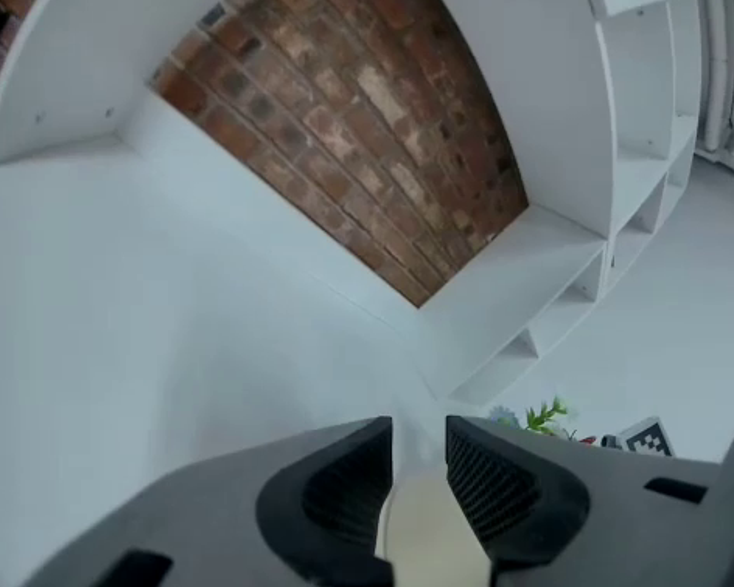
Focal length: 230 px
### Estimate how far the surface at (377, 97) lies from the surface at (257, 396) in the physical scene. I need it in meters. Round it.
0.50 meters

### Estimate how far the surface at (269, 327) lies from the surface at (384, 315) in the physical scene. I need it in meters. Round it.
0.34 meters

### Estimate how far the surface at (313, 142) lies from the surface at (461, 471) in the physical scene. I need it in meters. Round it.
0.50 meters

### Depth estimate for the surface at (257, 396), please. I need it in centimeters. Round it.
19 centimeters

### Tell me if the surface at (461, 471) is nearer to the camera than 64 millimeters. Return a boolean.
false

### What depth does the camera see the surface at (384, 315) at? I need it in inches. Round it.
22 inches

